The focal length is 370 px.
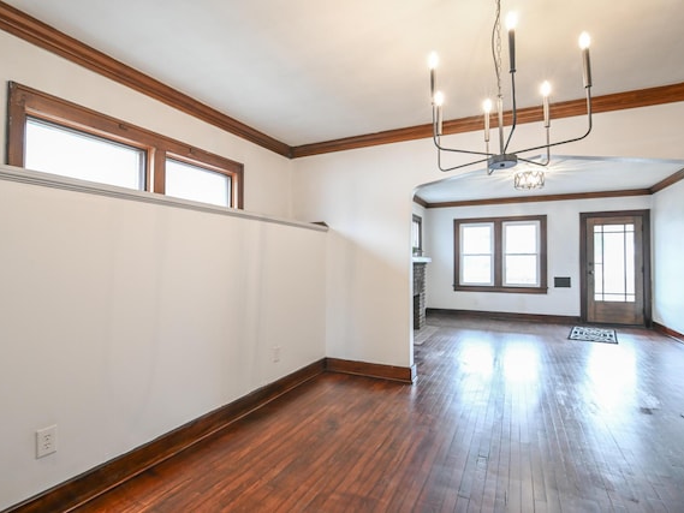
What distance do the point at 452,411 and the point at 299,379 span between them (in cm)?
151

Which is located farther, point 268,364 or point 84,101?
point 268,364

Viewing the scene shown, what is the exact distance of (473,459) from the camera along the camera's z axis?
2361 millimetres

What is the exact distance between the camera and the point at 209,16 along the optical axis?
207 centimetres

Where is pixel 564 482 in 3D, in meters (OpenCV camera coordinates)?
(1.26, 1.29, 2.12)

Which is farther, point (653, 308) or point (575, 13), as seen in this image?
point (653, 308)

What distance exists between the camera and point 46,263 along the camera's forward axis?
5.73 ft

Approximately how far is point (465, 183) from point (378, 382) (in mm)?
4016

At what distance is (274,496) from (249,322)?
141cm

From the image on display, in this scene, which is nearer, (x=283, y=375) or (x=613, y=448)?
(x=613, y=448)

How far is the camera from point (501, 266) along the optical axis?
8.02 meters

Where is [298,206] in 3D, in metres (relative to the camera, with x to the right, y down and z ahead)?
(-0.53, -0.61, 4.47)

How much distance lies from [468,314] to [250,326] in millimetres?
6344

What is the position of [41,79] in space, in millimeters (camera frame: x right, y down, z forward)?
(-1807, -1061, 2184)

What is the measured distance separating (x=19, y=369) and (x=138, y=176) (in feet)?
5.45

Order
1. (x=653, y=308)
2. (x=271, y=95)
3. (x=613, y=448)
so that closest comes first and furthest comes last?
(x=613, y=448) → (x=271, y=95) → (x=653, y=308)

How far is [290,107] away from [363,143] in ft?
3.44

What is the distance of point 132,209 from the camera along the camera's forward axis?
214cm

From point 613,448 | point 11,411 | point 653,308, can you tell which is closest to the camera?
point 11,411

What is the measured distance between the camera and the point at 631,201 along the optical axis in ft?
23.1

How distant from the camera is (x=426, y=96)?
10.2ft

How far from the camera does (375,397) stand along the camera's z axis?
11.3 feet

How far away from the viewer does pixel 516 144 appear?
3423mm
